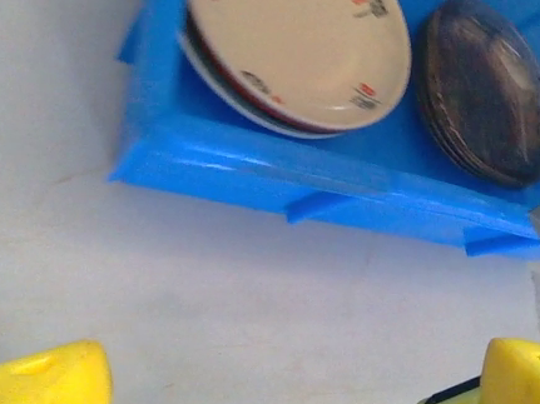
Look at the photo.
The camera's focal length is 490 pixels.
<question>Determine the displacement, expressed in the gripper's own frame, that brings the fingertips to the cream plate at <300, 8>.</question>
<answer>right by 4 millimetres, up by 38 millimetres, forward by 248 millimetres</answer>
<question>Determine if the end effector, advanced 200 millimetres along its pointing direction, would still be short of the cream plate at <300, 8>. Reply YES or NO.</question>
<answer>YES</answer>
